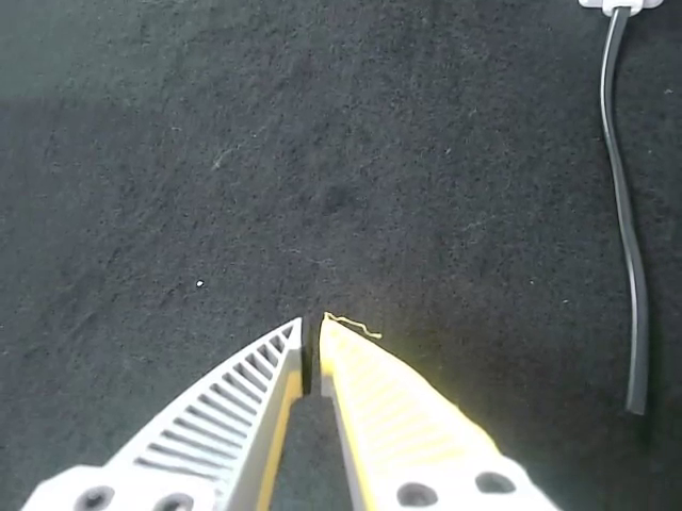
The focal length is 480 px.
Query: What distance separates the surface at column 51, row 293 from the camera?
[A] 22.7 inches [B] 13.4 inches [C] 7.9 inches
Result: C
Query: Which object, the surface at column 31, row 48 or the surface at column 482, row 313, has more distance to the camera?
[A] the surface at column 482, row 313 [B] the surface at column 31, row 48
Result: B
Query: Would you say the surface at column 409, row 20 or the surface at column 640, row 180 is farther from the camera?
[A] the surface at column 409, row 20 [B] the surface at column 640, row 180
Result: A
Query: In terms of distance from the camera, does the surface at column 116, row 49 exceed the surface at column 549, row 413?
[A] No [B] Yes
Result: B
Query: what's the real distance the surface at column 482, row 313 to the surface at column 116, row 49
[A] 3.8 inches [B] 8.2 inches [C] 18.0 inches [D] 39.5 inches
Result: B
